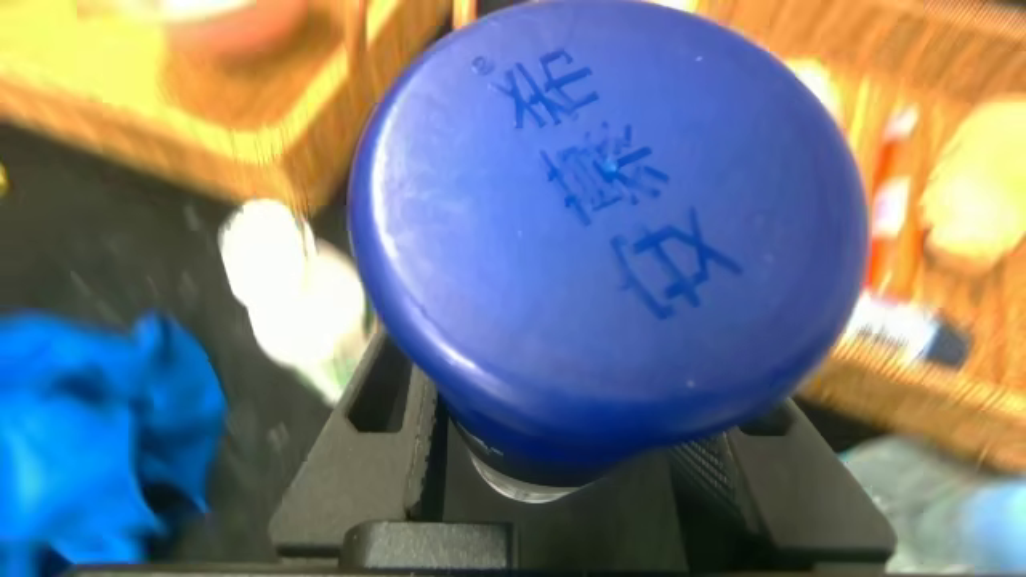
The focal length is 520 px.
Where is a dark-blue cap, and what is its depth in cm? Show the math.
Location: (606, 202)
Endpoints: (367, 287), (850, 155)
Apparent size = sqrt((850 - 367)^2 + (287 - 155)^2) = 501 px
True size ≈ 6.2 cm
Distance = focal length * true size / apparent size = 520 * 6.2 / 501 = 6.4 cm
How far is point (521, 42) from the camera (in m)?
0.070
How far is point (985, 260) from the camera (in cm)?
31.5
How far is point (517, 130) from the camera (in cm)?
6.5
